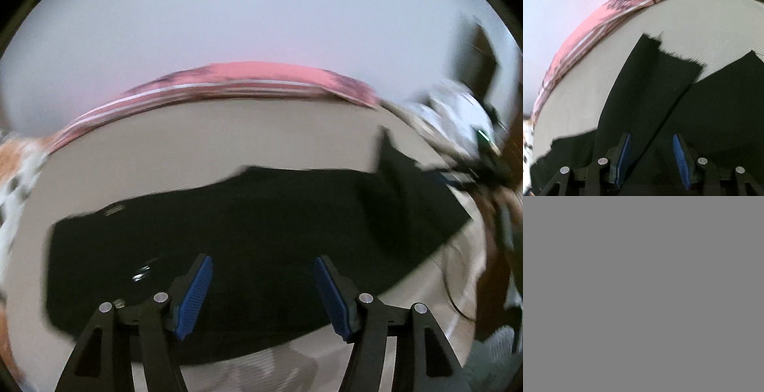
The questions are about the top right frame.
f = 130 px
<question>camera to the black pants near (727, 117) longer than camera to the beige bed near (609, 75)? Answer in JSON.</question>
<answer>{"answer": false}</answer>
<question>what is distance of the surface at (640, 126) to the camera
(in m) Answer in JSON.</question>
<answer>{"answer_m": 0.180}</answer>
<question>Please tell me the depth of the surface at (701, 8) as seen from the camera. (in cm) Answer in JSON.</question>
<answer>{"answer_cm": 21.9}</answer>
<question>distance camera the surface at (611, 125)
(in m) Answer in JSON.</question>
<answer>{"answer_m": 0.189}</answer>
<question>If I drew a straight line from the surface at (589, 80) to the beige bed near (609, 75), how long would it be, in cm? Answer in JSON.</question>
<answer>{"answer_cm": 9.0}</answer>
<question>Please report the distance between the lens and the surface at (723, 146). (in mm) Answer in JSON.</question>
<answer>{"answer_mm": 115}</answer>
